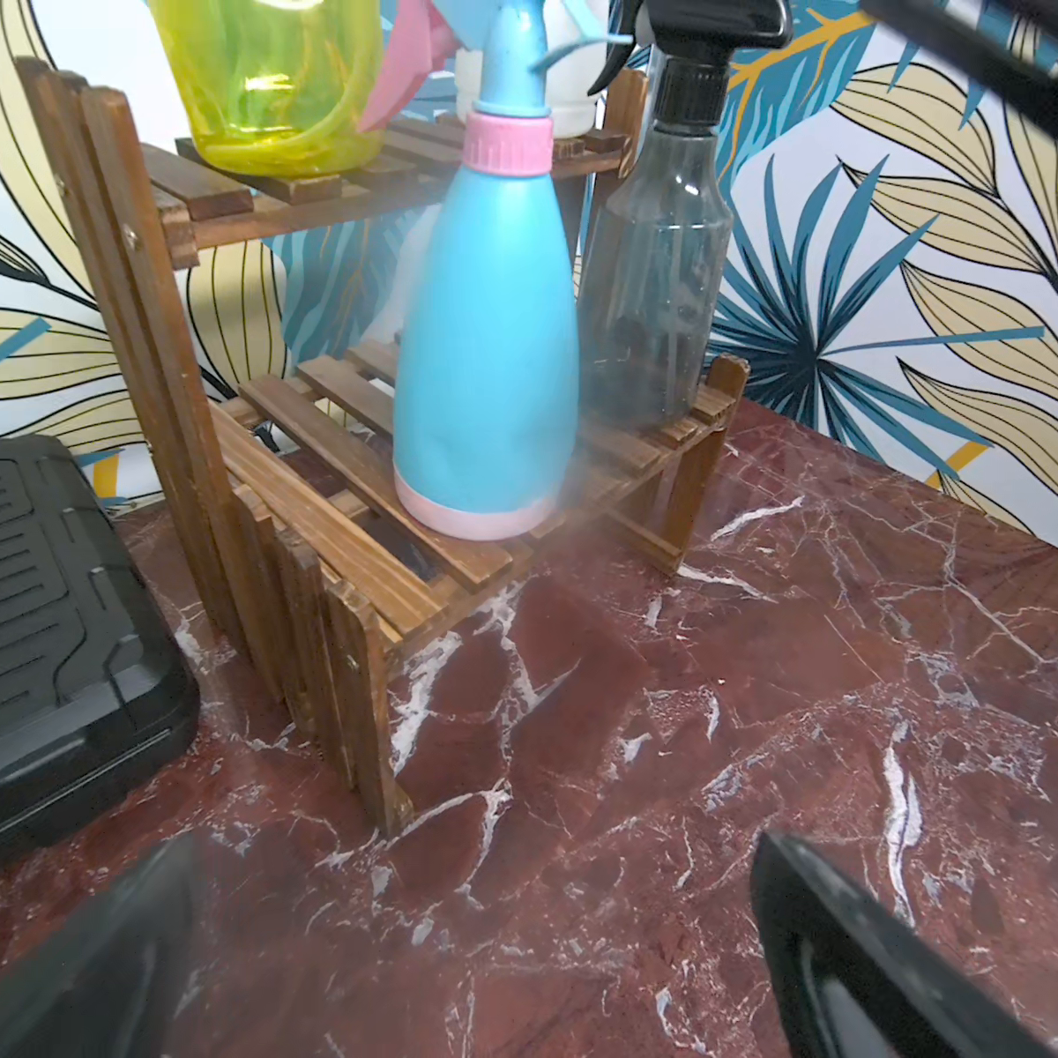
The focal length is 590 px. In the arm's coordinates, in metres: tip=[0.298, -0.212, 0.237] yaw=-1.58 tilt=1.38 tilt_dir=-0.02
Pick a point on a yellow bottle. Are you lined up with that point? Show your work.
Yellow bottle: pixel (272, 63)
Spot straight below the gripper: below the picture
Gap right in the picture ≈ -0.077 m
Gap up in the picture ≈ 0.216 m
Picture right, in the arm's axes = (cos(yaw), sin(yaw)) = (cos(-1.58), sin(-1.58)) = (-0.009, -1.000)
Picture up, in the arm's axes = (-sin(yaw), cos(yaw)) = (1.000, -0.009)
Move = gap right · picture right + gap up · picture up = -0.077 · (-0.009, -1.000) + 0.216 · (1.000, -0.009) = (0.217, 0.075) m
New position = tip + move = (0.298, -0.212) + (0.217, 0.075) = (0.515, -0.137) m
Length of the move = √(0.217² + 0.075²) = 0.230 m
Lined up (within 0.02 m)? 0.230 ≥ 0.02, so no
